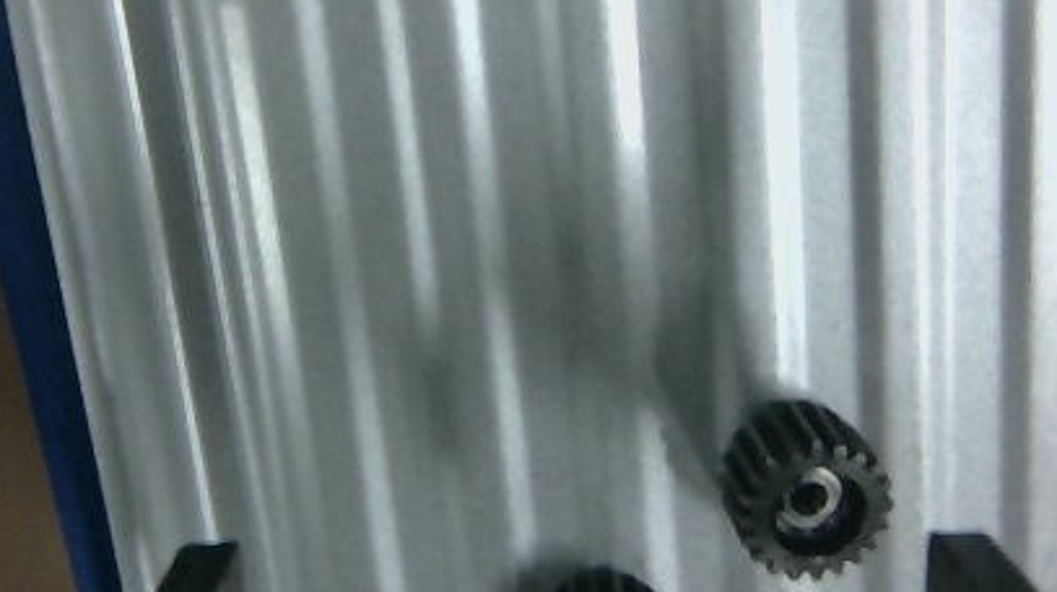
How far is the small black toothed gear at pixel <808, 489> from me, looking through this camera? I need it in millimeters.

Roughly 167 mm.

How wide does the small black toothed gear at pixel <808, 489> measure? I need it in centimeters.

It's about 2.1 cm across.

